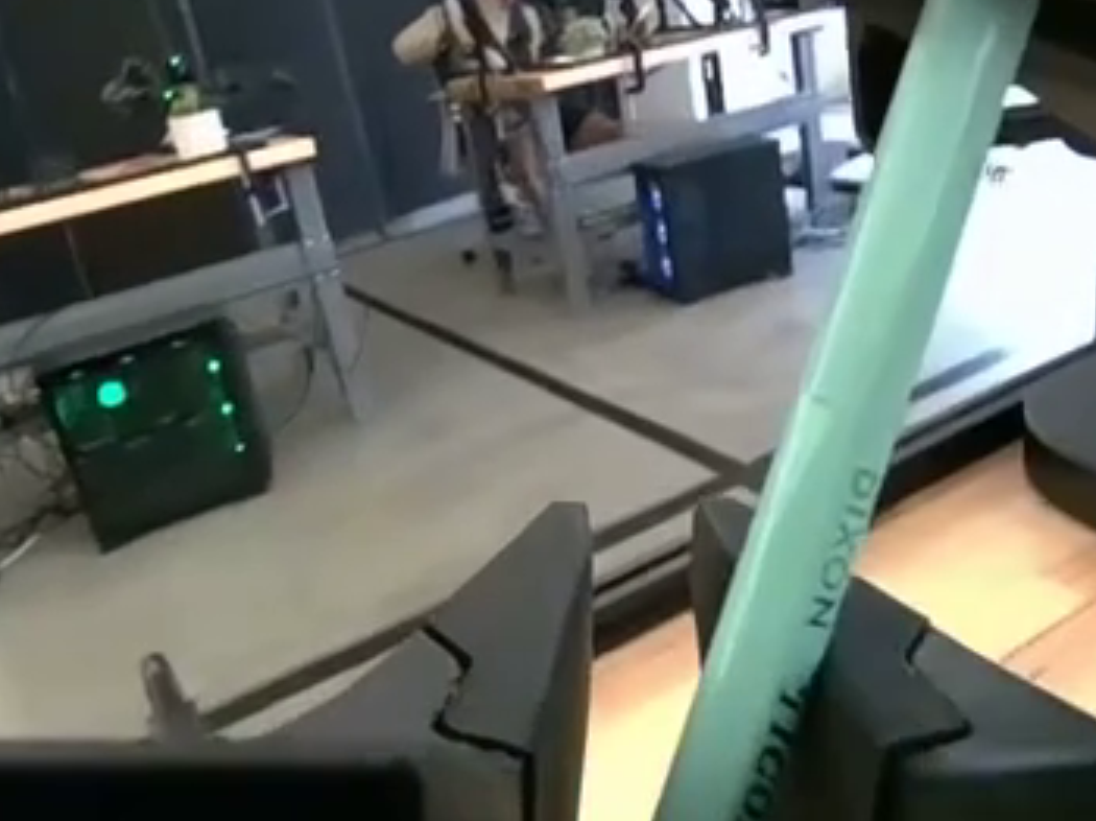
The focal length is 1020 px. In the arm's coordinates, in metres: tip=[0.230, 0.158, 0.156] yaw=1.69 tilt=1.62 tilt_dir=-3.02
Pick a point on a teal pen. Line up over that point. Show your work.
Teal pen: at (862, 396)
Where the gripper would land: below the picture
Offset right in the picture: about 0.015 m
Offset up in the picture: about -0.035 m, ignoring height (the point only appears above the landing spot because of the viewpoint)
Picture right, in the arm's axes = (cos(yaw), sin(yaw)) = (cos(1.69), sin(1.69)) = (-0.119, 0.993)
Picture up, in the arm's axes = (-sin(yaw), cos(yaw)) = (-0.993, -0.119)
Move = offset right * picture right + offset up * picture up = 0.015 * (-0.119, 0.993) + (-0.035) * (-0.993, -0.119) = (0.033, 0.019) m
New position = tip + move = (0.230, 0.158) + (0.033, 0.019) = (0.263, 0.177) m
Length of the move = sqrt(0.033^2 + 0.019^2) = 0.038 m
Lined up before moving (within 0.02 m)? 0.038 >= 0.02, so no
